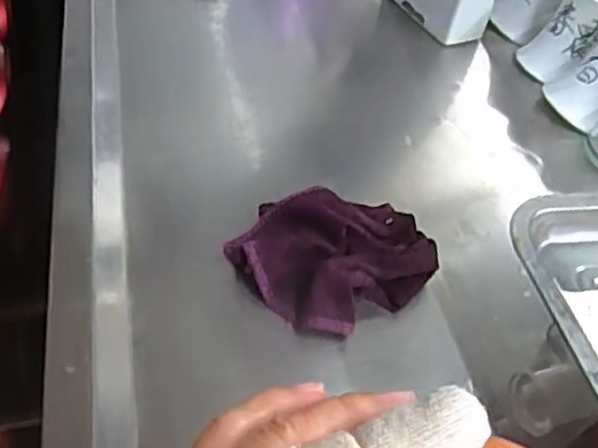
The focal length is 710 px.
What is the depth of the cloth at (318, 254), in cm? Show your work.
Opposite edges: (280, 199), (394, 314)
Actual size ~ 9.9 cm
Size in pixels = sqrt((394 - 280)**2 + (314 - 199)**2) = 162 px
Distance = focal length * actual size / size in pixels = 710 * 9.9 / 162 = 43.4 cm
